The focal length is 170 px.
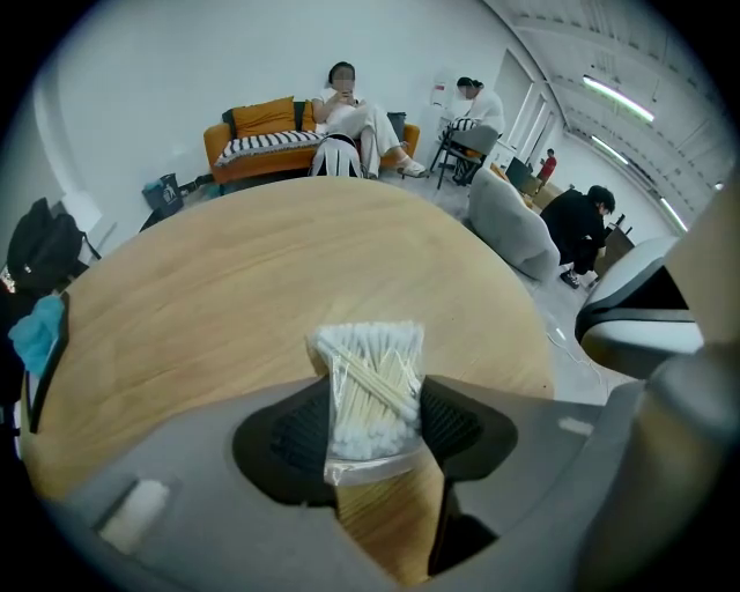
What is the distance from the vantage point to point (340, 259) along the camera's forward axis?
6.87 inches

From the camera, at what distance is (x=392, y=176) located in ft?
5.494

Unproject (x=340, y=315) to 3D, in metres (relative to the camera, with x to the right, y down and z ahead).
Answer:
(-0.025, 0.020, 0.138)

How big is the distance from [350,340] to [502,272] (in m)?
0.236

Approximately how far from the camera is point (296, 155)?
40.36 inches

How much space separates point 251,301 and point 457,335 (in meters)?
0.182

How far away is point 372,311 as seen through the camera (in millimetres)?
145

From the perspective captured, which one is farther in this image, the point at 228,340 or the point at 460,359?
the point at 460,359

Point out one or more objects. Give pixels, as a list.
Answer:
- orange sofa [267,121]

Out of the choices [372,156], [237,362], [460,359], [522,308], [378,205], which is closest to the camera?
[237,362]

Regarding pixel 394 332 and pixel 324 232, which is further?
pixel 324 232

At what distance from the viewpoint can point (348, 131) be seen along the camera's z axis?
103.8cm

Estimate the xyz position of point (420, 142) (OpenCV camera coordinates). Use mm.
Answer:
(635, -1911, 1815)

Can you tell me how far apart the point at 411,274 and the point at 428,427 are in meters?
0.136

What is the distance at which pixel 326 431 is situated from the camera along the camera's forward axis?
73 mm

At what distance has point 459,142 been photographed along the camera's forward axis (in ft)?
4.627

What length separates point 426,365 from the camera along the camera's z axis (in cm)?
12.3

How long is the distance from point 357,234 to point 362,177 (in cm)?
114.7
